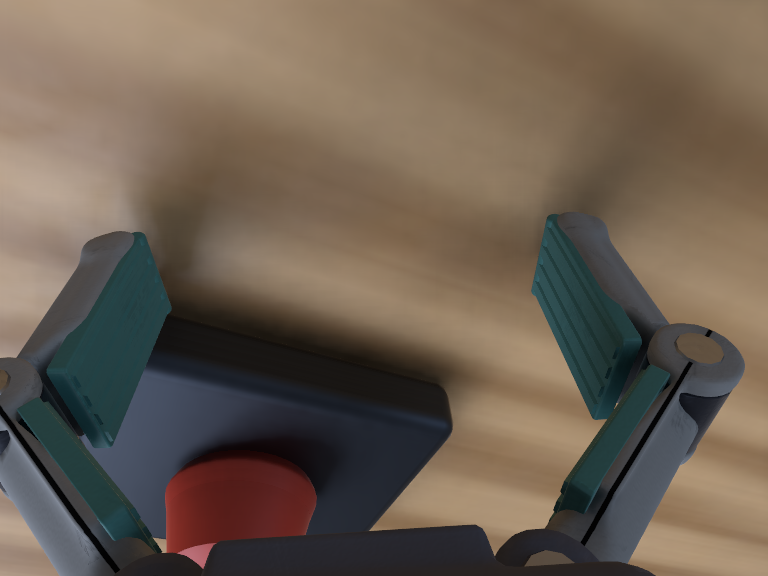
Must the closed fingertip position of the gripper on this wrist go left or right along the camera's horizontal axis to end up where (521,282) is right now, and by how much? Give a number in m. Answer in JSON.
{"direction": "right", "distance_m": 0.048}

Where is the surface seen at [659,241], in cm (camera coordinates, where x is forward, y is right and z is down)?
(14.8, 7.7, -1.3)

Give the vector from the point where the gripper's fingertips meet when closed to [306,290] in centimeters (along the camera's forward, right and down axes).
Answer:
(1.6, -1.4, 0.8)

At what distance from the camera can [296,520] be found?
0.520ft

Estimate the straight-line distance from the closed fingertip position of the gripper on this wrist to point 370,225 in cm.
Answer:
1.1

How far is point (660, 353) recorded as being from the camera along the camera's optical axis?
0.304 ft

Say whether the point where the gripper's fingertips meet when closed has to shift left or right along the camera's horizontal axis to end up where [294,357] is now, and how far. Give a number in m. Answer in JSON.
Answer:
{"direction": "left", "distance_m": 0.018}

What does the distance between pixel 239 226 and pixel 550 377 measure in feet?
0.377

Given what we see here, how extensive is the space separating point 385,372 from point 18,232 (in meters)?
0.108

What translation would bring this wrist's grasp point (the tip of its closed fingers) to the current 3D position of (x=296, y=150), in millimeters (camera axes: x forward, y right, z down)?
(-11, -12, -25)

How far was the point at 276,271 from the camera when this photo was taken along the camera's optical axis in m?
0.147

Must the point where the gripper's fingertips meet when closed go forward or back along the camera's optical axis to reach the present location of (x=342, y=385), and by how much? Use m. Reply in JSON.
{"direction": "forward", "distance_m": 0.022}

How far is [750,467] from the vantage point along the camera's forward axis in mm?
228

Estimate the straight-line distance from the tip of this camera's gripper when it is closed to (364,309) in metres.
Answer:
0.026

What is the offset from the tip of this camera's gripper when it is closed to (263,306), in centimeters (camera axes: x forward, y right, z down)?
(1.9, -2.7, 1.2)

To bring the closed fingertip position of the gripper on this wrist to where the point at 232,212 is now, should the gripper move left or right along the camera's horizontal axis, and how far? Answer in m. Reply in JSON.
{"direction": "left", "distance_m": 0.030}

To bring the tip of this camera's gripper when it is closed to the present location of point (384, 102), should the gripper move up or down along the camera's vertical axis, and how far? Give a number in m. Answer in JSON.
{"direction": "up", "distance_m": 0.034}

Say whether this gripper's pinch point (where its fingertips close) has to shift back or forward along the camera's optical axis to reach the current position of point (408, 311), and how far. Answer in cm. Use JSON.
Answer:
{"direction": "forward", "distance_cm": 2.3}

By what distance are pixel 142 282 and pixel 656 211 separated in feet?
0.431

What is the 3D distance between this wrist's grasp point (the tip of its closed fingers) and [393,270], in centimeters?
1.7
